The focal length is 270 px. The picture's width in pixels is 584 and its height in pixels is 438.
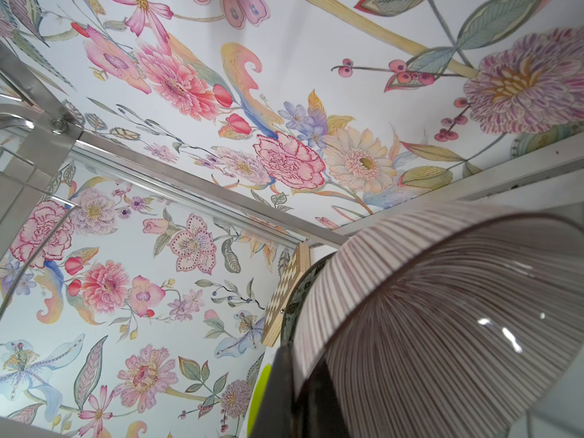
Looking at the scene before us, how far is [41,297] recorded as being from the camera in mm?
713

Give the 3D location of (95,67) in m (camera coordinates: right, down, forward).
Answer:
(-0.286, -0.207, 0.384)

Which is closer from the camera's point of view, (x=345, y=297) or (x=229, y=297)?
(x=345, y=297)

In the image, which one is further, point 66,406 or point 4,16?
point 66,406

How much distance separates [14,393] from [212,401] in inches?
18.49

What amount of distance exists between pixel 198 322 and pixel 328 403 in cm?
81.9

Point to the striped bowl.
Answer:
(451, 326)

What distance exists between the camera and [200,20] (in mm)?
249

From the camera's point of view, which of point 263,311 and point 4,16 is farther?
point 263,311

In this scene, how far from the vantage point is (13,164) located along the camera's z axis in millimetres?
195

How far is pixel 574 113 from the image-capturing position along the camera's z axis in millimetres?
192

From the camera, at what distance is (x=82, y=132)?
21.4 centimetres

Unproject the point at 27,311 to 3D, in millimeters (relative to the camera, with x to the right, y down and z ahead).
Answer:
(-680, 224, 701)

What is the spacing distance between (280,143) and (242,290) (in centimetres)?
56.1

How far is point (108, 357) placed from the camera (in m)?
0.729

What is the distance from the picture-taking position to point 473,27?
0.574 ft

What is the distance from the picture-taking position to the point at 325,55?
237 millimetres

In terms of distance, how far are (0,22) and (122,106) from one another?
0.529ft
